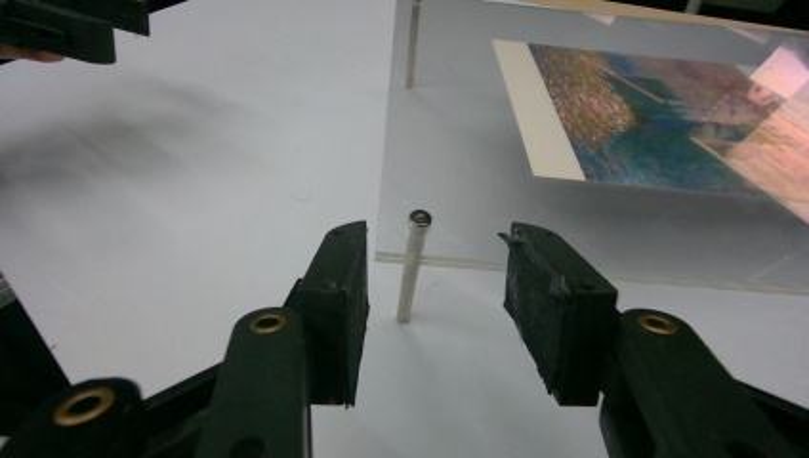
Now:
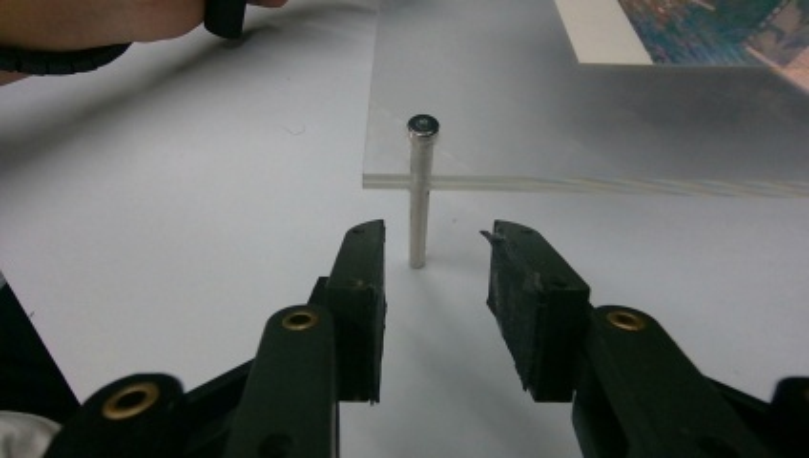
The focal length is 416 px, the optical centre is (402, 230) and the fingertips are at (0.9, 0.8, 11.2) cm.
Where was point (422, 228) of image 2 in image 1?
[410, 291]
